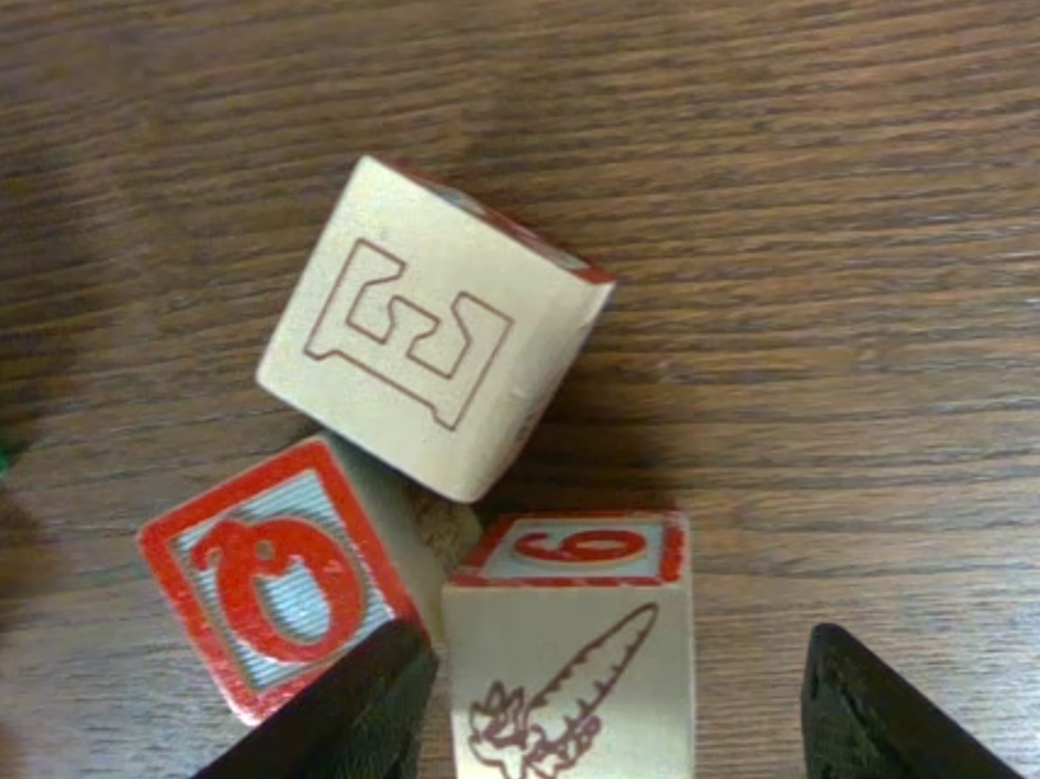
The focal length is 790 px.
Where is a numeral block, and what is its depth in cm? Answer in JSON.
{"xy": [293, 561], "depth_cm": 9.6}
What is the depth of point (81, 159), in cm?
12.7
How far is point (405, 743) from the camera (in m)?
0.088
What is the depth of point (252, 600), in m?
0.097
